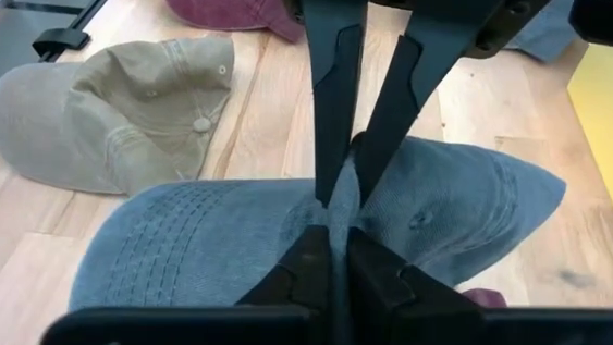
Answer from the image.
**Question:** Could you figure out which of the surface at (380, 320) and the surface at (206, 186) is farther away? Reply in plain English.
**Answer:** Probably the surface at (206, 186).

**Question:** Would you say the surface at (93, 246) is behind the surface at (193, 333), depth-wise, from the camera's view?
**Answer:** Yes

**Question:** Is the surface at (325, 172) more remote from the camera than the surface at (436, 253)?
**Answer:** No

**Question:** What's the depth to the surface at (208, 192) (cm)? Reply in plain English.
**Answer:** It's 14.0cm away.

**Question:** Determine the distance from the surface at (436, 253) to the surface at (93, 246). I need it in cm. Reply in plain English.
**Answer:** Roughly 12.4cm.

